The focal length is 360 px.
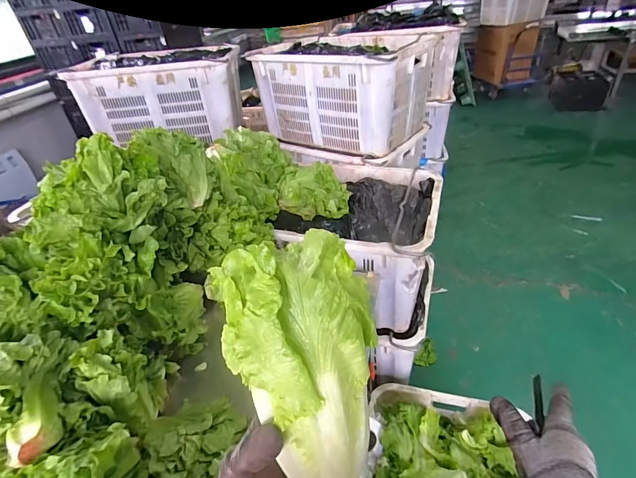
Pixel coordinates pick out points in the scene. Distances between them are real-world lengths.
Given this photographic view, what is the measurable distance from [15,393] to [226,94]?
4.428ft

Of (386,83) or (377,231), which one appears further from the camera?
(386,83)

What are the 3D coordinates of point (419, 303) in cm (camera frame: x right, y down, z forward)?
(33.2, 21.1, 118.0)

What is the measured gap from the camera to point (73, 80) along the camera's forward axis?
1.524m

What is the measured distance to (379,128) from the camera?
1.316m

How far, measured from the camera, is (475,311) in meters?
2.061

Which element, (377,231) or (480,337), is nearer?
(377,231)

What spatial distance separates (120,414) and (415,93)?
1.358m

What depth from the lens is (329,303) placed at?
27.9 cm

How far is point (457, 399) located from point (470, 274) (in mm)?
1211

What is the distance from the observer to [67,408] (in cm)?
55.0

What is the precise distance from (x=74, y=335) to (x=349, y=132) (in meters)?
1.098

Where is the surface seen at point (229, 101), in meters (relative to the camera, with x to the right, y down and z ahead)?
(-0.390, -0.609, 1.596)

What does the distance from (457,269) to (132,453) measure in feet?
6.676

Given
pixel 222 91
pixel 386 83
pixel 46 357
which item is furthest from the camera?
pixel 222 91

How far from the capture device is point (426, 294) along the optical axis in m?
1.231

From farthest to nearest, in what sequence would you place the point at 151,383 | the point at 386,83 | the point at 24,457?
the point at 386,83 → the point at 151,383 → the point at 24,457

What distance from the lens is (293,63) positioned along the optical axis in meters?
1.394

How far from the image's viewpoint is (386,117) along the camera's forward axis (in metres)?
1.285

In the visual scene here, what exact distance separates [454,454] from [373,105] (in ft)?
3.661

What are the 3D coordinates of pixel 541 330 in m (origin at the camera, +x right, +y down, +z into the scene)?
(1.060, 0.432, 1.710)

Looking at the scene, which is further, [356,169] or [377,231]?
[356,169]

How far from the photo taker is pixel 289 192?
110.2 centimetres
